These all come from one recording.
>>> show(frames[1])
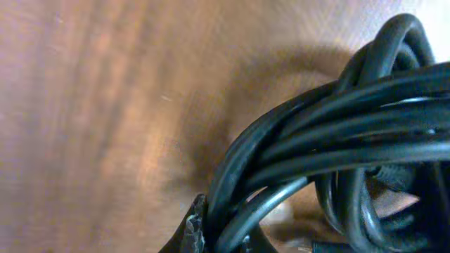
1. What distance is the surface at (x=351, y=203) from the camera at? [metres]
0.071 metres
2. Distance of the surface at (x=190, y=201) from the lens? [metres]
0.114 metres
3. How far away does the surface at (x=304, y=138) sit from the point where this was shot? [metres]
0.071 metres
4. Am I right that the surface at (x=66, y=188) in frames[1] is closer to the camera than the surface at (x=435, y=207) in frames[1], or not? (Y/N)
N
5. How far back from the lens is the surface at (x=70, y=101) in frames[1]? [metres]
0.107 metres
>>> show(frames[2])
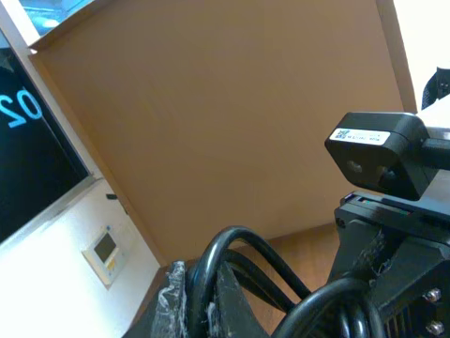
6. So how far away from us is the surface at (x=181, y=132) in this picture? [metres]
0.846 metres
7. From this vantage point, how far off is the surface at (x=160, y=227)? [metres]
0.995 metres
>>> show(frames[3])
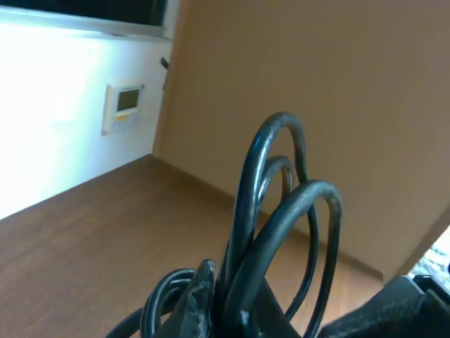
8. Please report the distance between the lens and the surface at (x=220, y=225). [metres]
0.812 metres
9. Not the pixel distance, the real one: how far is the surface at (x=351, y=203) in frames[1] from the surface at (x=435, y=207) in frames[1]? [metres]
0.047 metres
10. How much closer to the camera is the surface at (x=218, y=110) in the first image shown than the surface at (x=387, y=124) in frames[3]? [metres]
0.603 metres
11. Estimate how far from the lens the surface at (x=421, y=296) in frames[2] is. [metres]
0.156 metres
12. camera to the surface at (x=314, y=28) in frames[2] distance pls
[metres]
0.690 metres
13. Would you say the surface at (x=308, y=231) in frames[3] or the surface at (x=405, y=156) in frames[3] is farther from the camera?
the surface at (x=308, y=231) in frames[3]
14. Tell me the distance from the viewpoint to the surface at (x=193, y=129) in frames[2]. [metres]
0.835 metres
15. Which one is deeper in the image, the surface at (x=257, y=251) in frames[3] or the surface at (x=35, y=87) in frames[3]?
the surface at (x=35, y=87) in frames[3]
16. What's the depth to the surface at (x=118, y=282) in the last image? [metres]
0.580 metres
